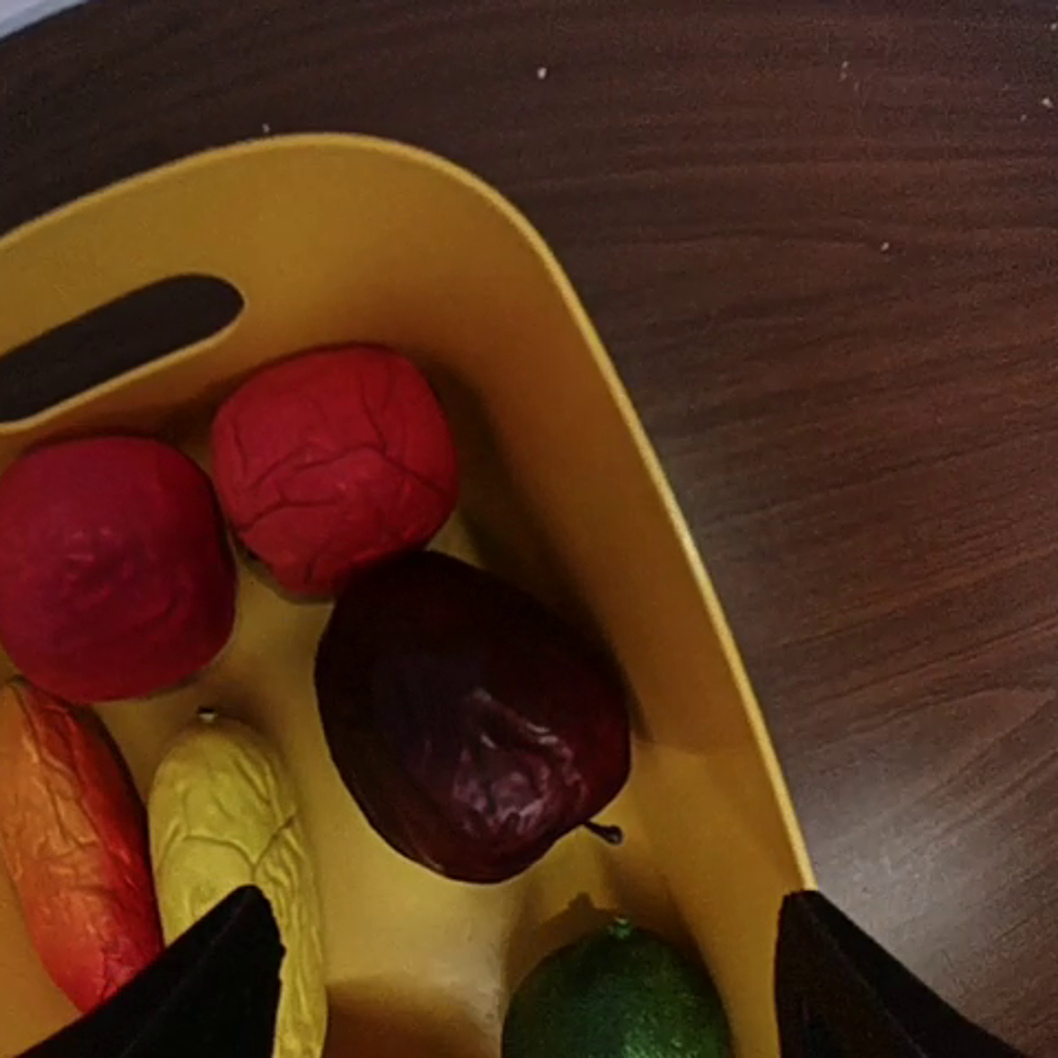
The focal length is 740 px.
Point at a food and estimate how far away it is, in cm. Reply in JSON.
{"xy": [472, 715], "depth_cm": 16.8}
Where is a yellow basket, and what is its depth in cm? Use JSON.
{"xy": [347, 236], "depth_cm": 15.1}
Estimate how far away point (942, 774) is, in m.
0.24
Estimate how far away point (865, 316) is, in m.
0.26
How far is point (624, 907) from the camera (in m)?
0.22
